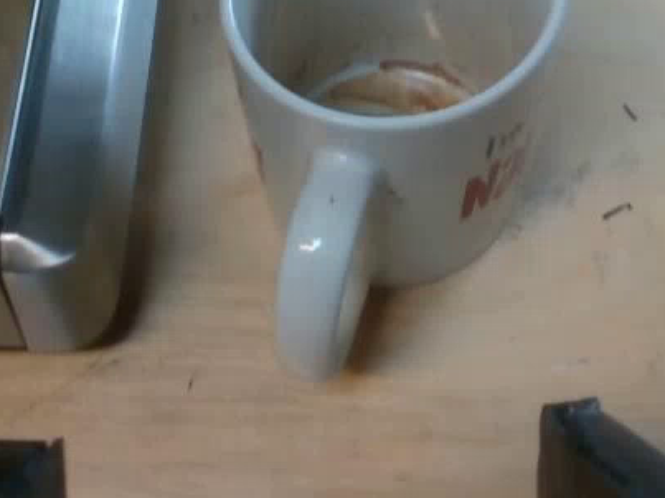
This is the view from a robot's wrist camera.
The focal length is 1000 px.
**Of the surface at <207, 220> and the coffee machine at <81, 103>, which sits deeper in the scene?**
surface at <207, 220>

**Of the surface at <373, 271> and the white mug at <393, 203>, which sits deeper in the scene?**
surface at <373, 271>

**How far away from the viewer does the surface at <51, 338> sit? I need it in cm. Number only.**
28

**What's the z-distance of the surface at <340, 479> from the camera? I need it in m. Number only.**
0.29

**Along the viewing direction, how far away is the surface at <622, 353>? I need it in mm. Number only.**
301

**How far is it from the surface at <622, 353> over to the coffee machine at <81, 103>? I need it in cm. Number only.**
17

